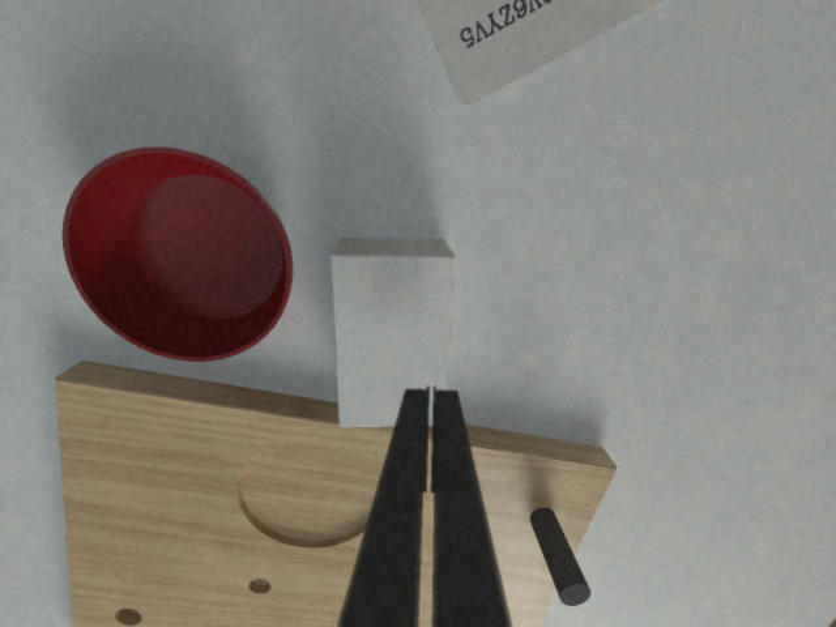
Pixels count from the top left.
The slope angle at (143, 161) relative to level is 77°.
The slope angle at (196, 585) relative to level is 0°.
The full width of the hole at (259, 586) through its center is 0.8 centimetres.
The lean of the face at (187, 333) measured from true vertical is 21°.
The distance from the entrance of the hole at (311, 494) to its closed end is 0.3 centimetres.
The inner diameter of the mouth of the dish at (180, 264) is 5.2 centimetres.
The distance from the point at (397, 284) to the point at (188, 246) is 6.3 centimetres.
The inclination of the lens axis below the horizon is 70°.
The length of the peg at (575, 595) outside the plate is 2.9 centimetres.
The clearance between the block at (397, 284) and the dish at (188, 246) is 1.0 centimetres.
